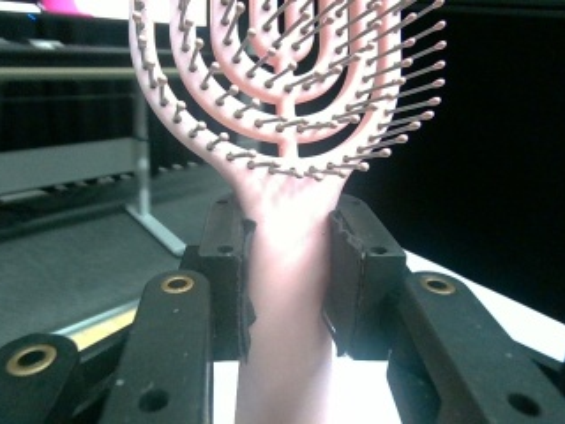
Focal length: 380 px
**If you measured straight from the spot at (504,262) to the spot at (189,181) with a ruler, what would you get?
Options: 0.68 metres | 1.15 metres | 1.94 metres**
1.94 metres

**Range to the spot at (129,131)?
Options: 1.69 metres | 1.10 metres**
1.69 metres

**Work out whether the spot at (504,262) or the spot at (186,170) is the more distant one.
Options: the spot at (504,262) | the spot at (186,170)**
the spot at (186,170)

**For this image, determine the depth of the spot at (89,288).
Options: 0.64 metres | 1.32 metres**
1.32 metres

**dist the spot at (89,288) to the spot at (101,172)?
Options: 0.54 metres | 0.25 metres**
0.54 metres

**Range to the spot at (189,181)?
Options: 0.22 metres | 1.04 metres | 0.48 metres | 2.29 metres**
2.29 metres

